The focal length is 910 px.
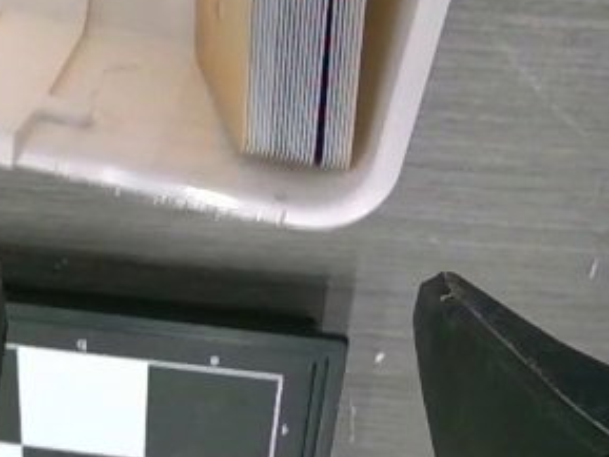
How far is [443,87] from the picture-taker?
22.3cm

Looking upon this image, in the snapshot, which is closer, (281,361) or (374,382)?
(281,361)

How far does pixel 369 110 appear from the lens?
0.547 feet

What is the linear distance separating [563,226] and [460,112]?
43mm

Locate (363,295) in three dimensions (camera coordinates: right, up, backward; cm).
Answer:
(1.6, -1.8, -25.5)

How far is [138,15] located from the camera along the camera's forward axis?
0.211 meters

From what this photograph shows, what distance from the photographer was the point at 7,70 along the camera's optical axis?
187mm

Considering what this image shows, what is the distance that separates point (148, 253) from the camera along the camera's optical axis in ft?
0.818

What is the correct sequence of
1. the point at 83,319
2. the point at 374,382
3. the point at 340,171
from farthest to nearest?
the point at 374,382 → the point at 83,319 → the point at 340,171

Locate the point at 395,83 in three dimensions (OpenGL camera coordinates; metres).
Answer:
(0.015, 0.025, -0.159)

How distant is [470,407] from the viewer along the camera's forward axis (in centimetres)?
11.7

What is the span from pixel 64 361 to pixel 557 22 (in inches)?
5.97

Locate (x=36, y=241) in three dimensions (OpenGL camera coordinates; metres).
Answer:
(-0.074, -0.003, -0.248)

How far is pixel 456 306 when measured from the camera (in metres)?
0.124

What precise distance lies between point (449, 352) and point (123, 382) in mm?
141

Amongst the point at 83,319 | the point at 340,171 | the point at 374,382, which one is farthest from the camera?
the point at 374,382

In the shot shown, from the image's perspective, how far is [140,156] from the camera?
0.558 feet

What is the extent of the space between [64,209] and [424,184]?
0.314 feet

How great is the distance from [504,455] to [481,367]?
12mm

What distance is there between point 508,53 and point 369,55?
6.7 cm

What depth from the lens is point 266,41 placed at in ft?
0.520

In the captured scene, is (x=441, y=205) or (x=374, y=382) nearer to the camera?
(x=441, y=205)
